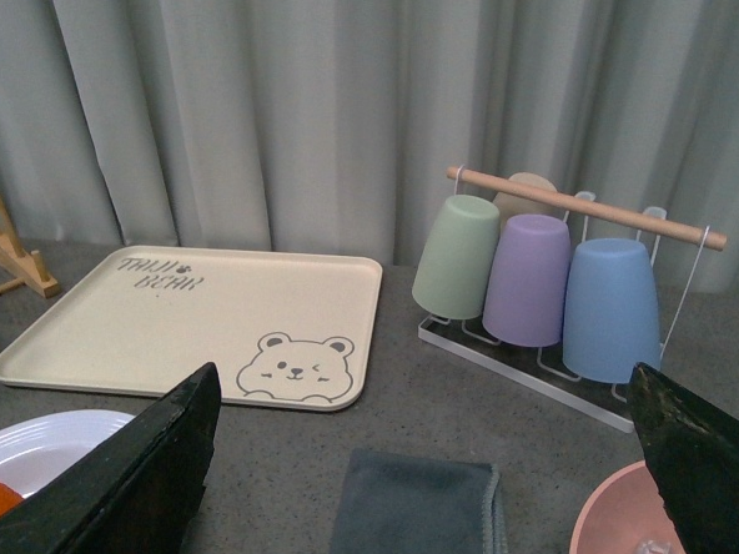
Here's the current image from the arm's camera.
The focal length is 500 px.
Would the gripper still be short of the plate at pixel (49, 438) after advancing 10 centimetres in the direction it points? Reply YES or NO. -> YES
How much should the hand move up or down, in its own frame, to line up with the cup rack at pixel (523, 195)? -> The up/down move of the end effector in its own frame that lines it up with the cup rack at pixel (523, 195) is 11.2 centimetres down.
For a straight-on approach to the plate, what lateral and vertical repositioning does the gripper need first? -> The offset is 27.6 centimetres to the left and 25.8 centimetres down.
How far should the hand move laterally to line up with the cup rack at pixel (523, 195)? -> It's 13.5 centimetres to the right.
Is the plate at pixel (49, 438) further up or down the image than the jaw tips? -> The plate at pixel (49, 438) is further down in the image.
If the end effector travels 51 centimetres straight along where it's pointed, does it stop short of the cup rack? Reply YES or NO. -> NO
